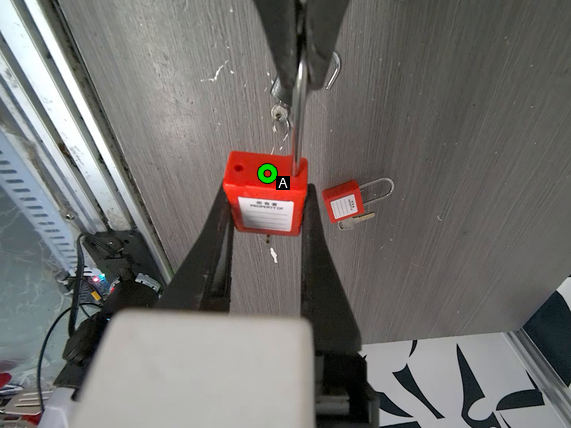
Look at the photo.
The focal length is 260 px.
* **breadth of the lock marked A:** 0.037 m
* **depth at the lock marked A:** 0.121 m
